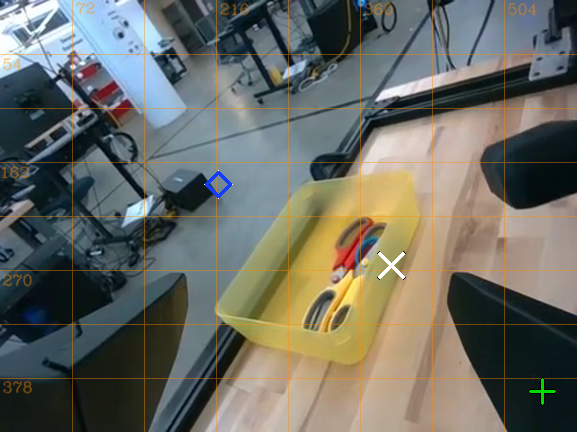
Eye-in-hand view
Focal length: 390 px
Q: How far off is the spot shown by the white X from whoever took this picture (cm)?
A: 46 centimetres.
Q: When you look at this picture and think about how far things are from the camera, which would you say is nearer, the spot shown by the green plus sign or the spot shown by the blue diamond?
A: The spot shown by the green plus sign.
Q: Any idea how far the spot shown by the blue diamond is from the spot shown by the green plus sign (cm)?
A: 358 centimetres.
